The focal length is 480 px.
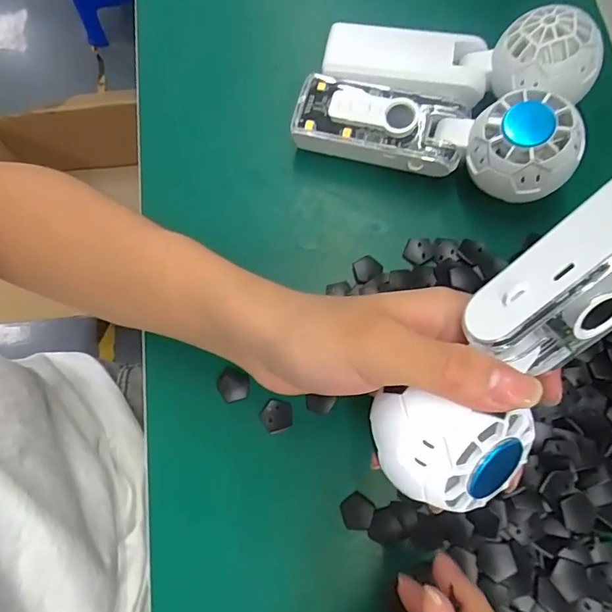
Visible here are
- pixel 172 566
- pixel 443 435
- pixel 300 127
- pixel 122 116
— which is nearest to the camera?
pixel 443 435

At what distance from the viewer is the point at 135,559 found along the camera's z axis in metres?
0.390

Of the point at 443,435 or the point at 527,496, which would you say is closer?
the point at 443,435

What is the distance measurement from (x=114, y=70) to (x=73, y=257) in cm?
132.4

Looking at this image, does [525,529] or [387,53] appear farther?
[387,53]

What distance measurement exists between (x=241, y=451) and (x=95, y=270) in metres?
0.138

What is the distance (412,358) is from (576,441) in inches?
5.68

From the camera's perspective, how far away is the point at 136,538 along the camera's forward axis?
391 millimetres

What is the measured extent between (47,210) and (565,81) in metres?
0.316

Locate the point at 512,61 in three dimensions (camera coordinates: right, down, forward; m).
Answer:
(0.125, -0.148, 0.293)

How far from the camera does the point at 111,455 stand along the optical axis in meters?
0.422

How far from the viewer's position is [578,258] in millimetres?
170

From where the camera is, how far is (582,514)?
255 mm

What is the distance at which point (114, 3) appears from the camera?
4.066 feet

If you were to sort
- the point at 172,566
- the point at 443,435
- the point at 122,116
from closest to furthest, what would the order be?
the point at 443,435
the point at 172,566
the point at 122,116

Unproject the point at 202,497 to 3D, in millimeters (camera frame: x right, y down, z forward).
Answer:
(-63, 115, 292)

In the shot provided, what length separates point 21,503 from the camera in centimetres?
25.8

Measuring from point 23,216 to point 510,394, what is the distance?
27.8cm

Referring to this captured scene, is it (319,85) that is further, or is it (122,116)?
(122,116)

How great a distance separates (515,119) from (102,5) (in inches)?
52.99

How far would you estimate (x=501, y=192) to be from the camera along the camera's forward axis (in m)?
0.291

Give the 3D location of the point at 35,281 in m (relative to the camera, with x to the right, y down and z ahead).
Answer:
(-0.170, -0.015, 0.305)

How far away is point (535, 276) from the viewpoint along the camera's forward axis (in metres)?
0.178
